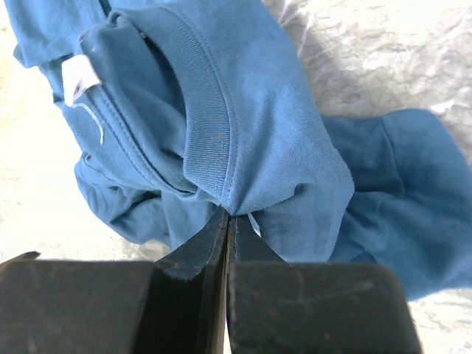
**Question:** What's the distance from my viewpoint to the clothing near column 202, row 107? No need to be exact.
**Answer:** Approximately 14 cm.

